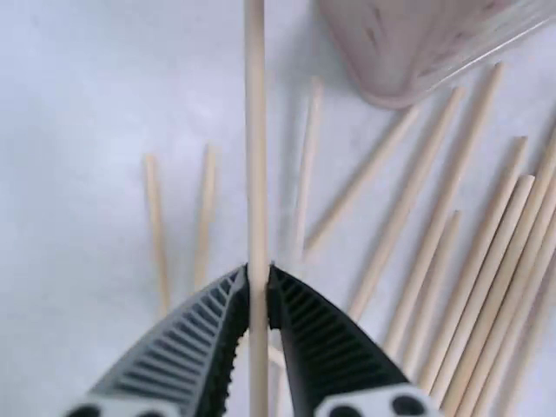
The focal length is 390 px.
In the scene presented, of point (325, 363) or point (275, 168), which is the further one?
point (275, 168)

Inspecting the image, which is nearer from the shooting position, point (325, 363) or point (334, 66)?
point (325, 363)

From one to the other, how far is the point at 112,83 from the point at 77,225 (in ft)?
0.239

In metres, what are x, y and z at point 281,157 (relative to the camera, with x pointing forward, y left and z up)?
(0.184, -0.001, 0.025)

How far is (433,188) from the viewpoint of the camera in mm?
175

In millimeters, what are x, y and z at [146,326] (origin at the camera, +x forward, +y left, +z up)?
(200, 67, -59)

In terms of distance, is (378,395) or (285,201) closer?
(378,395)

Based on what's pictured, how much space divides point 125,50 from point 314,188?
0.368 feet

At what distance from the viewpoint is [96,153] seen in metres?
0.196

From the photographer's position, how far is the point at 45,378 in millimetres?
210

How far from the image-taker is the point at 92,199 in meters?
0.198

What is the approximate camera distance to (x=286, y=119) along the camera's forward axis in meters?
0.182

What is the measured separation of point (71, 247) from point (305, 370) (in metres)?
0.159

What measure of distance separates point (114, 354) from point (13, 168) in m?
0.109

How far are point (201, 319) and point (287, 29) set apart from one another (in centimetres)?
13.6

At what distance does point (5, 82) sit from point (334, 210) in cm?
17.9

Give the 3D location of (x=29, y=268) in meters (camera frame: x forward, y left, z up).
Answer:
(0.206, 0.130, -0.030)

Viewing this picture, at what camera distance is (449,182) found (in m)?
0.175

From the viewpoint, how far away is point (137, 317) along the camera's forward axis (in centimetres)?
20.0

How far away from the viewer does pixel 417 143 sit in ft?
0.577

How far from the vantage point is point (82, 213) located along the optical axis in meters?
0.199
